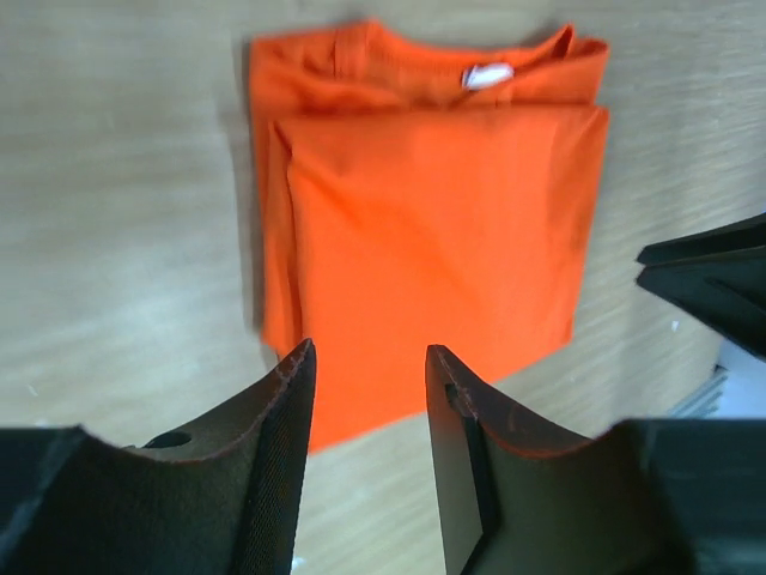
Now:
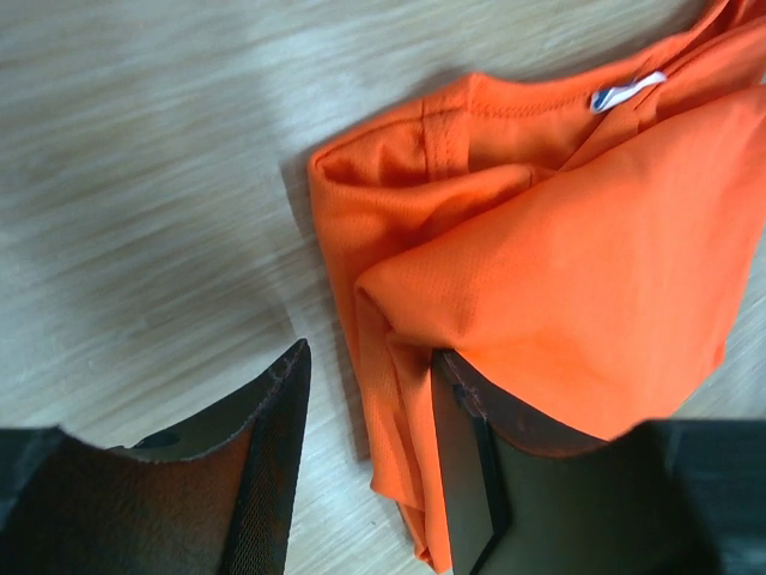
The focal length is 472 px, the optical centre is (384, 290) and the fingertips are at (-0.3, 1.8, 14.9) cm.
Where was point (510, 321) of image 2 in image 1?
[379, 185]
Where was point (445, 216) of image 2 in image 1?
[344, 108]
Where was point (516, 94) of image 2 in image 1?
[403, 47]
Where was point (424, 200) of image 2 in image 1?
[327, 86]
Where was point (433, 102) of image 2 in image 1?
[344, 32]
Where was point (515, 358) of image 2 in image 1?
[381, 222]
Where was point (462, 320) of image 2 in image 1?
[343, 168]
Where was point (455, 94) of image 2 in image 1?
[359, 30]
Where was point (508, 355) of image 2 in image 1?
[375, 216]
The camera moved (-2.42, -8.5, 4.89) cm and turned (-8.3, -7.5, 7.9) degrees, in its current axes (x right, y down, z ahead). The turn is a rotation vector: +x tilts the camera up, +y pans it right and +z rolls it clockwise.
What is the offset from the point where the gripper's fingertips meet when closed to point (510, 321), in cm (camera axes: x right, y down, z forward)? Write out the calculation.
Match in image 1: (379, 185)
Lens distortion: small
Corrected for the turn = (379, 185) rotated by (8.3, 7.5, -7.9) degrees = (422, 107)
Shift in y = 107 - 321 = -214 px
Pixels from centre = 107 - 290 = -183 px
Depth = (focal length * move down - pixels from centre * move ahead) / shift = (472 * (-8.5) - (-183) * 4.89) / (-214) = (-4012 - (-894.87)) / (-214) = -3117.13 / (-214) = 14.6 cm
Right of the camera = (x - centre x) * depth / focal length = (510 - 384) * 14.6 / 472 = 3.9 cm
Down from the camera = (y - centre y) * depth / focal length = (321 - 290) * 14.6 / 472 = 1.0 cm
From the fingertips = (right, down, depth) - fingertips = (3.9, 1.0, 14.6) - (-0.3, 1.8, 14.9) = (4.2, -0.8, -0.3) cm
Between the fingers? maybe
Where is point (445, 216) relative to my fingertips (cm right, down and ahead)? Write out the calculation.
Match in image 1: (344, 108)
Lens distortion: small
Corrected for the turn = (344, 108) rotated by (8.3, 7.5, -7.9) degrees = (374, 29)
Shift in y = 29 - 216 = -187 px
Pixels from centre = 29 - 290 = -261 px
Depth = (focal length * move down - pixels from centre * move ahead) / shift = (472 * (-8.5) - (-261) * 4.89) / (-187) = (-4012 - (-1276.29)) / (-187) = -2735.71 / (-187) = 14.6 cm
Right of the camera = (x - centre x) * depth / focal length = (445 - 384) * 14.6 / 472 = 1.9 cm
Down from the camera = (y - centre y) * depth / focal length = (216 - 290) * 14.6 / 472 = -2.3 cm
From the fingertips = (right, down, depth) - fingertips = (1.9, -2.3, 14.6) - (-0.3, 1.8, 14.9) = (2.2, -4.1, -0.3) cm
Between the fingers? no
